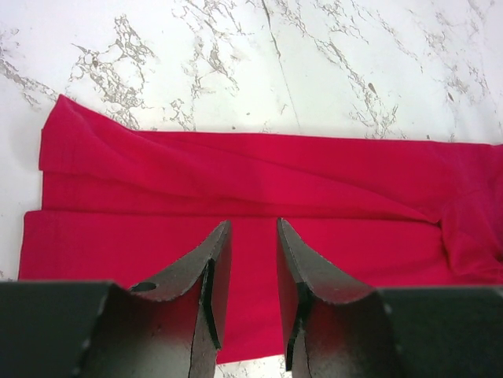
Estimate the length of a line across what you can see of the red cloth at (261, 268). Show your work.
Physical span: about 20.4 cm
Opposite edges: (252, 357), (276, 135)
Span in the image = sqrt((276 - 252)^2 + (357 - 135)^2) = 223 px
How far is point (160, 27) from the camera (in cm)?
29.8
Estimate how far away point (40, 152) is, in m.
0.244
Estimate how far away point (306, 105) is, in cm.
33.3
